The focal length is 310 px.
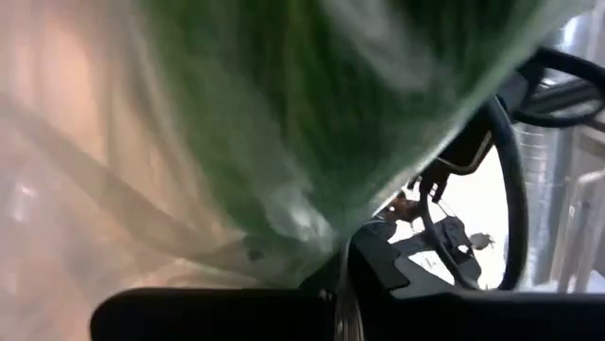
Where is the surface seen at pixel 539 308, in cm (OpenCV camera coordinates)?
(2.7, 1.5, 3.4)

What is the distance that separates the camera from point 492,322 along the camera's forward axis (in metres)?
0.035

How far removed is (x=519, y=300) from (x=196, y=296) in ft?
0.121

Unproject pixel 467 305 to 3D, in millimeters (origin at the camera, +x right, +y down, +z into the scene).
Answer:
(18, 15, 34)

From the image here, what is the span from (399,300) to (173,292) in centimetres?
3.6

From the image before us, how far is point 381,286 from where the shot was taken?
59 millimetres

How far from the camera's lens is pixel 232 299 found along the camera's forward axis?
1.37 inches

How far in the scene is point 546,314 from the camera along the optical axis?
0.035 meters

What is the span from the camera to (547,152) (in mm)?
2345

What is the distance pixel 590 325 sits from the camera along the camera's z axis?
0.115ft

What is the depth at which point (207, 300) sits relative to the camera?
0.034 meters

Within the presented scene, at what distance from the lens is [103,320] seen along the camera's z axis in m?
0.035

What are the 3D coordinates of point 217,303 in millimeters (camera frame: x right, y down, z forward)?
(-10, 15, 34)

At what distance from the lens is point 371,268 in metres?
0.066
